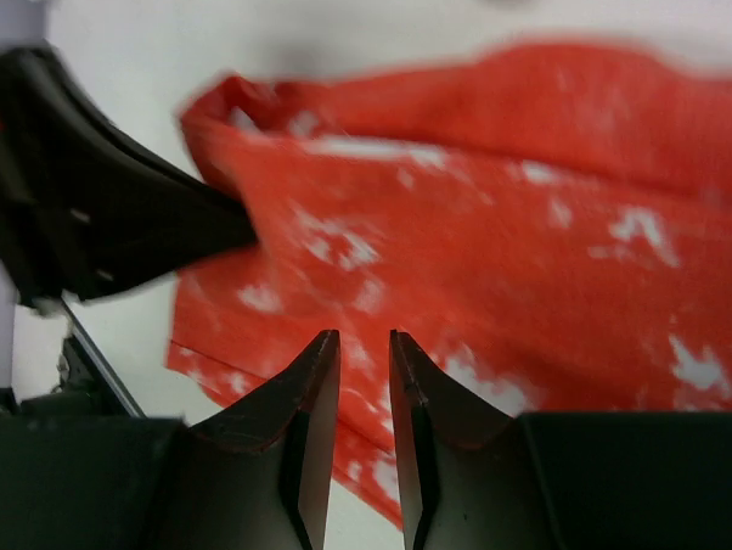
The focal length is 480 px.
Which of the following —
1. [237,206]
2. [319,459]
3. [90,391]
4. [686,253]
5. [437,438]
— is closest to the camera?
[437,438]

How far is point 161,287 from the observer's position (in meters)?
0.40

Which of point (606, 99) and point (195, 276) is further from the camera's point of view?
point (195, 276)

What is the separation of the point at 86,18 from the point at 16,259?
404 mm

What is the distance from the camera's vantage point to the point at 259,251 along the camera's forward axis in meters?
0.26

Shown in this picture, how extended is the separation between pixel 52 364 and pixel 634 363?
2.096 ft

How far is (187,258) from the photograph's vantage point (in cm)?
23.7

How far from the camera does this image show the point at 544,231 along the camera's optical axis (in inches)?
6.49

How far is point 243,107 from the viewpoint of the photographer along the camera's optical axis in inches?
10.38

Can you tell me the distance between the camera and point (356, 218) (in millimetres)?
204

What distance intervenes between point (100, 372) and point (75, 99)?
37.0 cm

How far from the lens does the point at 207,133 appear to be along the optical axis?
0.772ft

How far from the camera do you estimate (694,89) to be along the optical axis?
145mm

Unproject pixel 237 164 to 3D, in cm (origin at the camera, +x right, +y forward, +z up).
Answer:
(-5.8, 21.7, 5.0)

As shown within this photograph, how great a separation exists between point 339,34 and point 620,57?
0.509ft

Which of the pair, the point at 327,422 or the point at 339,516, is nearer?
the point at 327,422

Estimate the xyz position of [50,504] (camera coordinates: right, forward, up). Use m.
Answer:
(-0.020, 0.030, -0.015)
